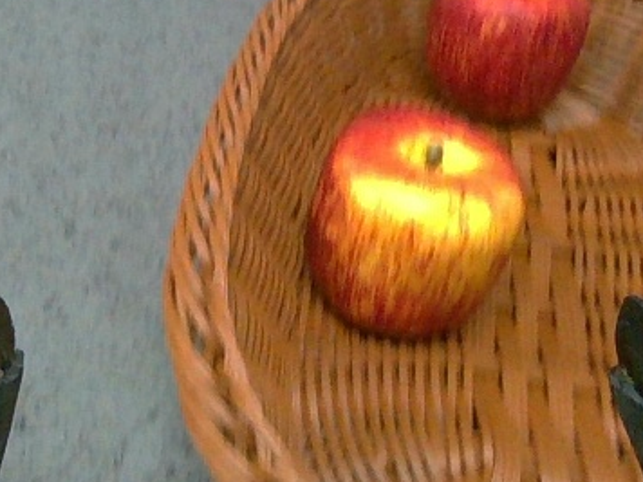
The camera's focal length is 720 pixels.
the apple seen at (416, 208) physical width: 6.2 cm
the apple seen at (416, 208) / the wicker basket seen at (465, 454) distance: 7.6 cm
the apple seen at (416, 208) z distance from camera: 21.4 cm
